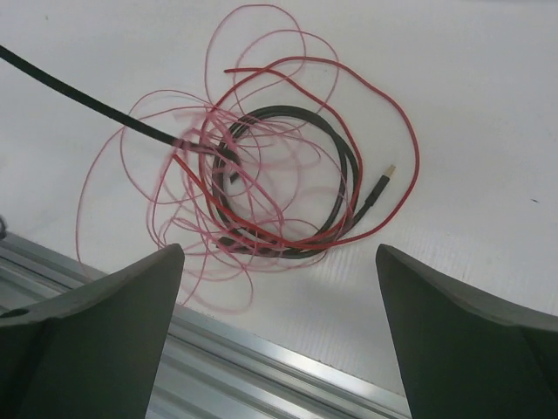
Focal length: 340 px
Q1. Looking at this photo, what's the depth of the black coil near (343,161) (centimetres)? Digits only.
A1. 31

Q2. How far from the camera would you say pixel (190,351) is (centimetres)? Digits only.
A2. 32

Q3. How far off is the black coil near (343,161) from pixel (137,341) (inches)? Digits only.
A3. 10

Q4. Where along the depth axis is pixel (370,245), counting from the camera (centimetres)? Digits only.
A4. 29

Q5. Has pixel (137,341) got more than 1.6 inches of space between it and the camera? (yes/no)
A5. Yes.

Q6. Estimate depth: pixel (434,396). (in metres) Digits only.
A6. 0.09

